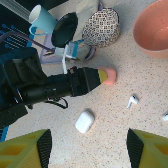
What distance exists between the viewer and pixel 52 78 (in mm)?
290

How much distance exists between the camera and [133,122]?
316 mm

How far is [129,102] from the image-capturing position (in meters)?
0.329

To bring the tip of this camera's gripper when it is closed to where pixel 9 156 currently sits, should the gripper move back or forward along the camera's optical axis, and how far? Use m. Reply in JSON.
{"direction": "back", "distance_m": 0.034}

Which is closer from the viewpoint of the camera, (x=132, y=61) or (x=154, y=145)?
(x=154, y=145)

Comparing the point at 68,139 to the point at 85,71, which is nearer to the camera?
the point at 85,71

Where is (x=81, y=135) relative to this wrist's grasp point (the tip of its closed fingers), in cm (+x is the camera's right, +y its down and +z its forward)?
(-1.1, 11.2, 30.3)

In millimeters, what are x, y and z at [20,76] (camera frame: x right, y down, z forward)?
(-114, -14, 246)

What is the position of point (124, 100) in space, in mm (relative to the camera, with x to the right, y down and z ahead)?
(102, 41, 345)

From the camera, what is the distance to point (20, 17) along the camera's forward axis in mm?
776

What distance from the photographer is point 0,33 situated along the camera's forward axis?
70.0cm

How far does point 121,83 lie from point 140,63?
7.0 cm

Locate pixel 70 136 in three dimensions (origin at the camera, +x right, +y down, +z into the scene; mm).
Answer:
(-42, 161, 419)

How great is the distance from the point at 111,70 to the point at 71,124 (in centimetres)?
20.8

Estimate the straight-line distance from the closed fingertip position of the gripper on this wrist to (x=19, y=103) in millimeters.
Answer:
201

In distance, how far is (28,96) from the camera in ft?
0.889

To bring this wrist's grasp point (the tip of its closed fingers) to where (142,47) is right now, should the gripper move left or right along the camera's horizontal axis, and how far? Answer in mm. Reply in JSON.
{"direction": "right", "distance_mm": 112}

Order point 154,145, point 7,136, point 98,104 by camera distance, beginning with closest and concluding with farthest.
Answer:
point 154,145 → point 98,104 → point 7,136

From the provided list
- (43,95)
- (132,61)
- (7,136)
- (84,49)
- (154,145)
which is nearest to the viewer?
(154,145)

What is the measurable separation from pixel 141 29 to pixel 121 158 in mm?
297

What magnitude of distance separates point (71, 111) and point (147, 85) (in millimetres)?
243

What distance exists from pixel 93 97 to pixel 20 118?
0.403 m

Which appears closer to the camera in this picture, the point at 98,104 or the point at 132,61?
the point at 132,61

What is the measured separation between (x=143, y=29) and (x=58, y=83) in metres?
0.226

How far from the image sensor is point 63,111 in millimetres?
464

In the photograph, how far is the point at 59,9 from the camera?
66.4 centimetres

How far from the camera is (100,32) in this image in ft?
1.426
